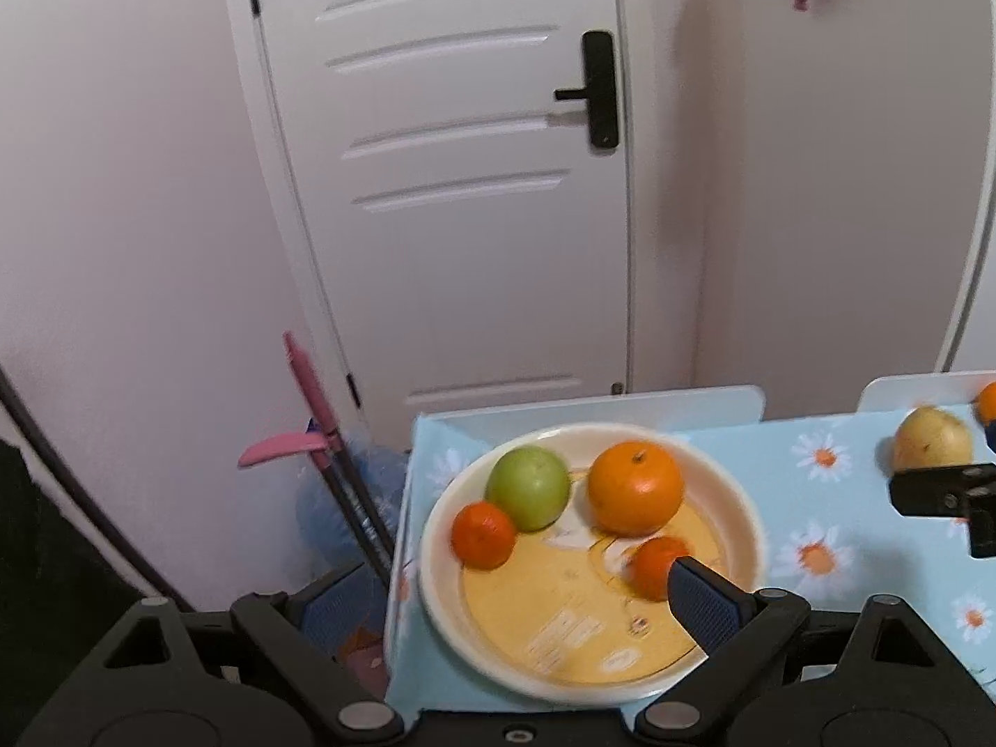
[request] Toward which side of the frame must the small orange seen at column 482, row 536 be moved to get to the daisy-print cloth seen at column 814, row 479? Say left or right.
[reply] right
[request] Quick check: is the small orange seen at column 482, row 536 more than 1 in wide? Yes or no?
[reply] yes
